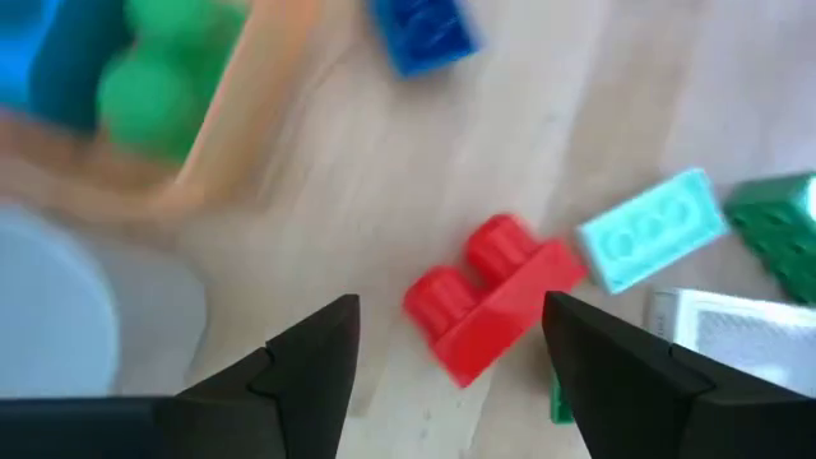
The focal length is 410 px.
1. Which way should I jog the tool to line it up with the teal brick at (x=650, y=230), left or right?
Right, I think.
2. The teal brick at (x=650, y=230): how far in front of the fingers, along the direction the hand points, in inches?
2.7 in or so.
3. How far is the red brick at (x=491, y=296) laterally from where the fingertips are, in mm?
Close to 17 mm right.
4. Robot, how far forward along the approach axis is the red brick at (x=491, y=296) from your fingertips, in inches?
Something like 1.2 in.
